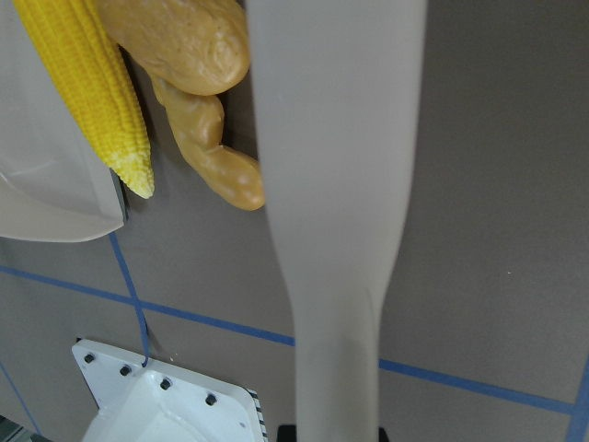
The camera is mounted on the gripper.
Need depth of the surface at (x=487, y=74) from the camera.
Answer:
212 mm
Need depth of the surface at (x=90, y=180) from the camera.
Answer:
384 mm
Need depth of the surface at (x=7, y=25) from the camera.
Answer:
337 mm
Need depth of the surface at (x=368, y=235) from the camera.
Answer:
129 mm
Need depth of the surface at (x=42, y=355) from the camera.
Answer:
616 mm
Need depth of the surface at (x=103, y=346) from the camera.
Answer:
509 mm
